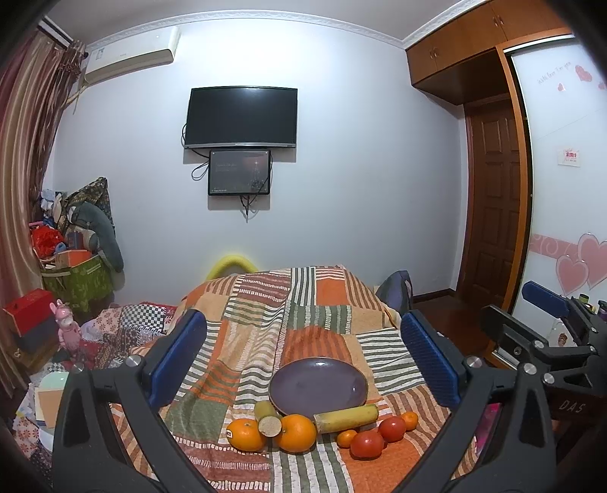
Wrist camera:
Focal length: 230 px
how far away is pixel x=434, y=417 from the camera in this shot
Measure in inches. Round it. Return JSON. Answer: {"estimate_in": 12}
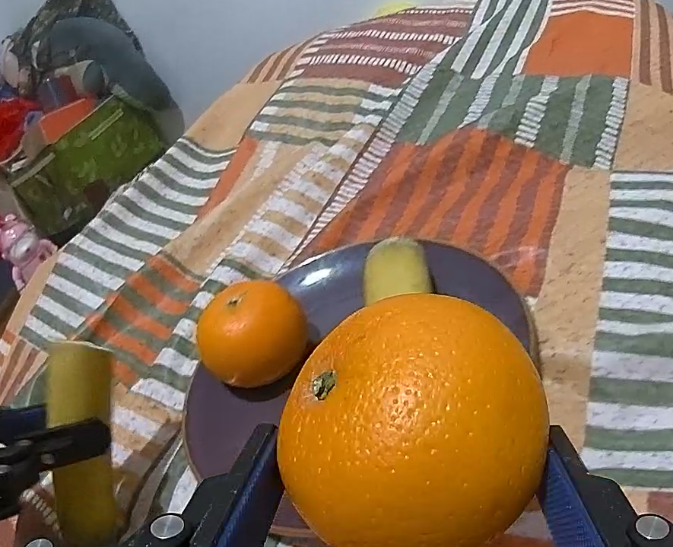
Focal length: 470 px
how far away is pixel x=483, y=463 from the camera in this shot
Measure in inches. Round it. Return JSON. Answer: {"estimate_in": 3}
